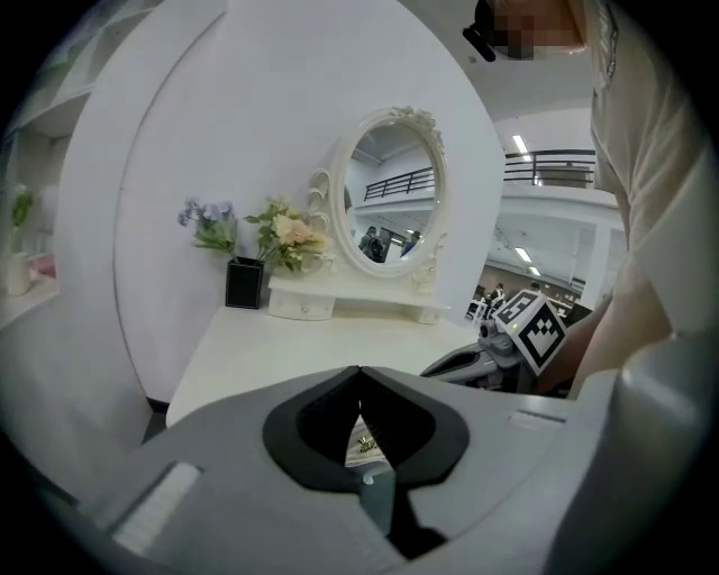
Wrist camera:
the spot at pixel (353, 354) camera depth - 14.6 inches.
depth margin the spot at pixel (243, 254) over the spot at pixel (494, 370) - 11.7 inches.
viewer distance to the spot at pixel (239, 270) - 14.4 inches.
the spot at pixel (434, 190) distance to camera - 28.5 inches.
the spot at pixel (384, 222) distance to camera - 25.8 inches.
depth to the spot at pixel (373, 277) - 25.3 inches.
